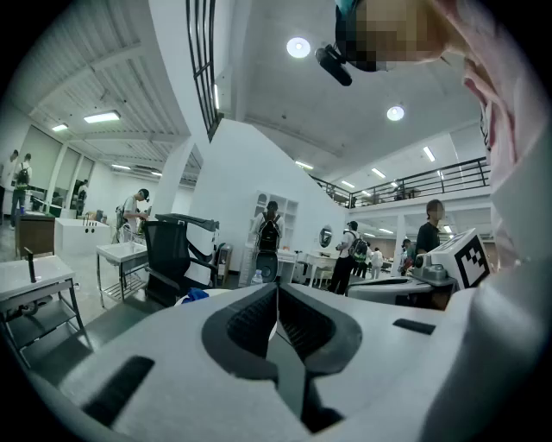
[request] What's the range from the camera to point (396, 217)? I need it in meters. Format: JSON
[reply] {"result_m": 3.61}
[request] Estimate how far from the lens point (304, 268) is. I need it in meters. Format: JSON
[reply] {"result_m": 2.71}
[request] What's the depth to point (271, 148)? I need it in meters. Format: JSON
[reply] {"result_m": 2.98}
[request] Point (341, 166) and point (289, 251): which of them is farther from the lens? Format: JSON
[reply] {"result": "point (341, 166)"}
